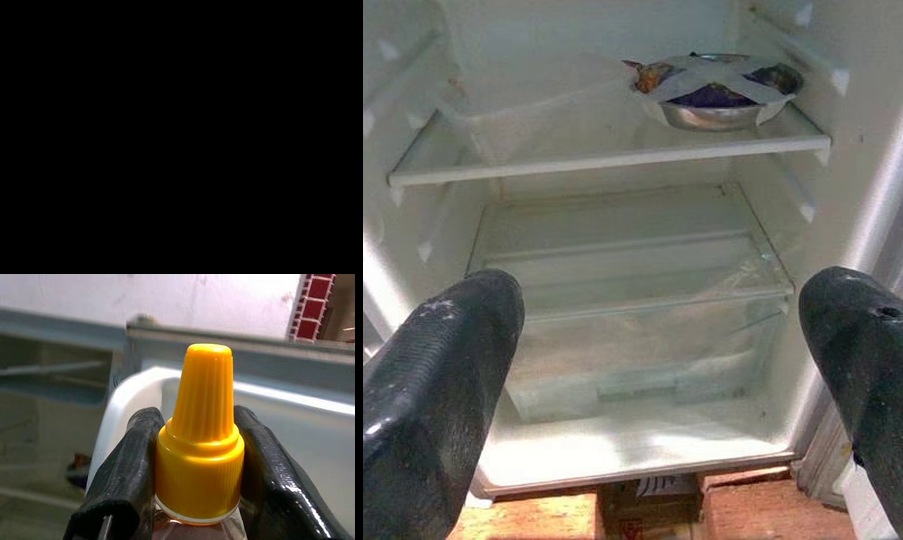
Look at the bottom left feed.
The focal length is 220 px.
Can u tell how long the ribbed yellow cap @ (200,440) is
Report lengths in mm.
Roughly 55 mm at its longest.
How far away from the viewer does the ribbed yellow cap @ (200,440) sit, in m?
It's roughly 0.063 m from the lens.
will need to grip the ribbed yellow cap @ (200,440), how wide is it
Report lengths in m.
About 0.027 m across.
